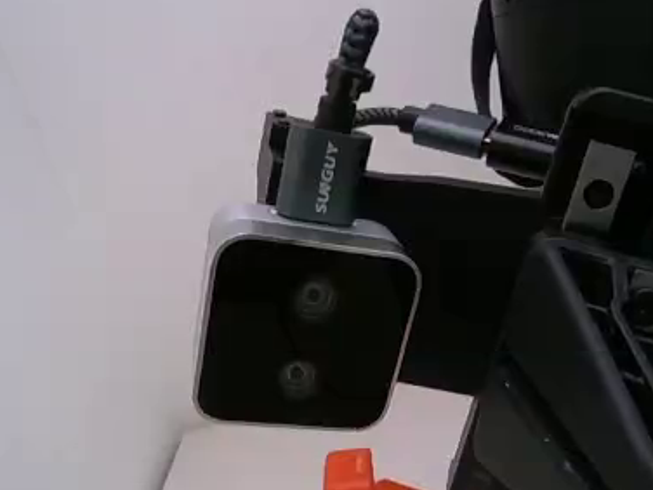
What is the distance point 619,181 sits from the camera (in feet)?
0.434

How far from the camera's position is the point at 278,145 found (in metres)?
0.157

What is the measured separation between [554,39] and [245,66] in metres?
0.721

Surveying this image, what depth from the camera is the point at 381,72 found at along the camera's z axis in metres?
0.875

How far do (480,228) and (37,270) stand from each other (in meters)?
0.736

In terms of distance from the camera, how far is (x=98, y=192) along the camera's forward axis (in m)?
0.924

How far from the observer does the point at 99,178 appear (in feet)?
3.016

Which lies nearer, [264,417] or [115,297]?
[264,417]

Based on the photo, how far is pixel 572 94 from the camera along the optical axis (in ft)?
0.643

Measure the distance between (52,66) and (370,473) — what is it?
2.994 ft

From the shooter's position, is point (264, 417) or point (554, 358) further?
point (264, 417)

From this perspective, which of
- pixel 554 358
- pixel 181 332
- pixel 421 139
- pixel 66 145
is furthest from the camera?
pixel 181 332

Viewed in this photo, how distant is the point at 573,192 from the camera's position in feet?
0.447

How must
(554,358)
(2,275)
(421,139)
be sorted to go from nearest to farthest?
1. (554,358)
2. (421,139)
3. (2,275)

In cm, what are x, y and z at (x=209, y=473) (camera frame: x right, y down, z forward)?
(-15.2, 29.7, 87.0)

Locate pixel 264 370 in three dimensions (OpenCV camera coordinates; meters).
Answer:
(-0.012, 0.026, 0.137)

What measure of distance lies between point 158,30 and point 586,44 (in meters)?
0.762

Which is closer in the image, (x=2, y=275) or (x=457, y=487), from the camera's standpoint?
(x=457, y=487)

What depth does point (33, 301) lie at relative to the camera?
2.505ft

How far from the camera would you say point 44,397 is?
71.6cm

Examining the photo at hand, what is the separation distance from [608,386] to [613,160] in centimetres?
5.7

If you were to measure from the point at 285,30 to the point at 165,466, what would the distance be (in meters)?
0.599

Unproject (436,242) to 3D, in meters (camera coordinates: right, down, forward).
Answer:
(0.025, 0.000, 0.152)
